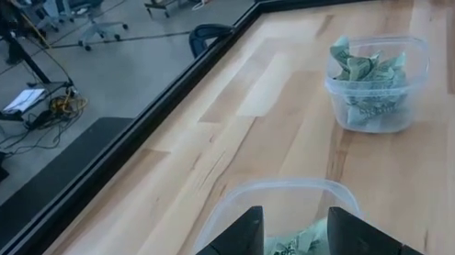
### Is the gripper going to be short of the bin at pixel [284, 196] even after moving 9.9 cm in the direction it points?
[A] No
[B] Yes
[B] Yes

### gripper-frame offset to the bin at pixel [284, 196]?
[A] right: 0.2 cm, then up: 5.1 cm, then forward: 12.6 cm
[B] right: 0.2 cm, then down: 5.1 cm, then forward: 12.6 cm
[B] right: 0.2 cm, then down: 5.1 cm, then forward: 12.6 cm

